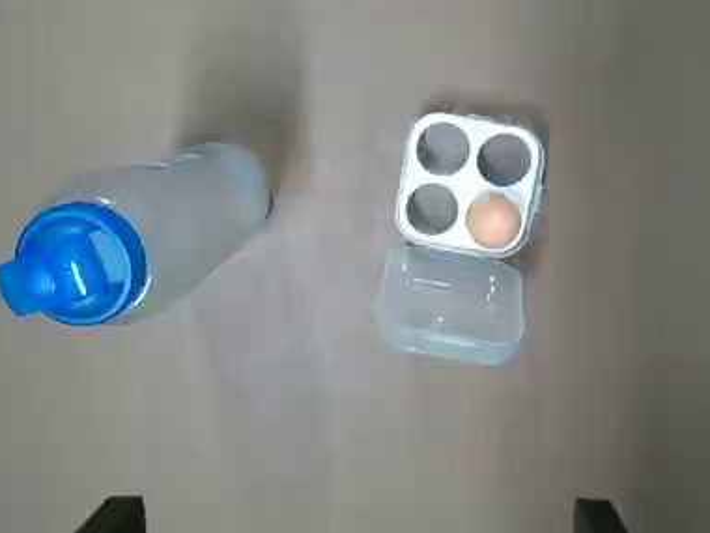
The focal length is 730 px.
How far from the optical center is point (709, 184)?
55.9 cm

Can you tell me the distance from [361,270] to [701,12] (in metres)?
0.33

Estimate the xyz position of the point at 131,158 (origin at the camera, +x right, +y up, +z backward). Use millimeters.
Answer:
(-182, 89, -608)

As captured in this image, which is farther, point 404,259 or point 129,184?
point 404,259

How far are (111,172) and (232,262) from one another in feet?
0.69

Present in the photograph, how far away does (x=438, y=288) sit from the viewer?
561 mm

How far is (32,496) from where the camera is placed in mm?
696

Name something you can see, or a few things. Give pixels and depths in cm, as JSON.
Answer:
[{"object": "egg box", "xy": [445, 159], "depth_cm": 56.4}]

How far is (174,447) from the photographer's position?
0.67 metres

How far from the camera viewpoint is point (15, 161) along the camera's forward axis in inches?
24.42

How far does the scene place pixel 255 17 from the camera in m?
0.57

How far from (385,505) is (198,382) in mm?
202

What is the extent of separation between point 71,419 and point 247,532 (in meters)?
0.19

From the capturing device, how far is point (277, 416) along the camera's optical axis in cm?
64.9

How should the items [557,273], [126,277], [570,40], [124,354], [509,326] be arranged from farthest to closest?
1. [124,354]
2. [557,273]
3. [570,40]
4. [509,326]
5. [126,277]

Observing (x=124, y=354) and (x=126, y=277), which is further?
(x=124, y=354)

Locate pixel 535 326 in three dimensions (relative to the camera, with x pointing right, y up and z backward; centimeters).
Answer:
(15.2, -5.0, -60.2)

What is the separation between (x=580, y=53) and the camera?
54.8 cm
